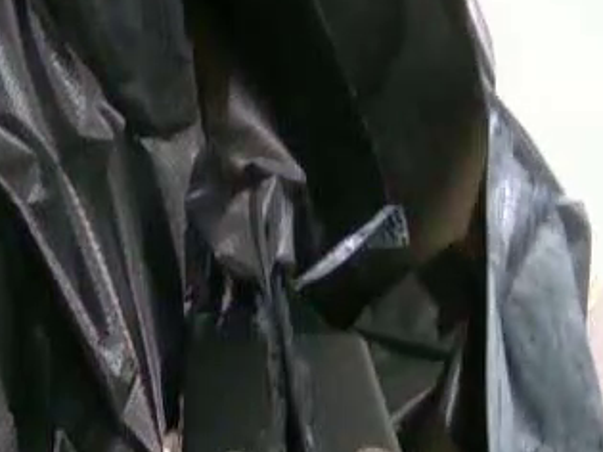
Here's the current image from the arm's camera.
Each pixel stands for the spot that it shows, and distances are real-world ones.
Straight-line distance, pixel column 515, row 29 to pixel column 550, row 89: 58 millimetres.
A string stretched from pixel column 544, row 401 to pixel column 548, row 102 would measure 265 millimetres.
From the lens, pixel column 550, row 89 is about 415 millimetres away.
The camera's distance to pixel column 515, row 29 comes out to 372 millimetres.
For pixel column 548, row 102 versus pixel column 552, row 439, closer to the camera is pixel column 552, row 439.
